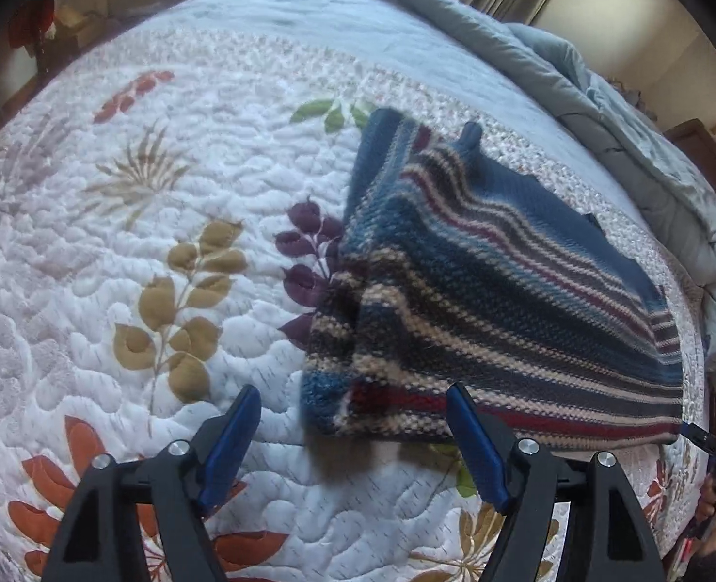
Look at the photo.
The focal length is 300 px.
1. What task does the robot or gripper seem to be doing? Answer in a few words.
folding a piece of clothing
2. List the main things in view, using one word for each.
sweater, quilt, bed, gripper, blanket
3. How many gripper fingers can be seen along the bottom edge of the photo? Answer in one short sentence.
There are two gripper fingers along the bottom edge.
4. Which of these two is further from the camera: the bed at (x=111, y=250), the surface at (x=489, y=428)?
bed at (x=111, y=250)
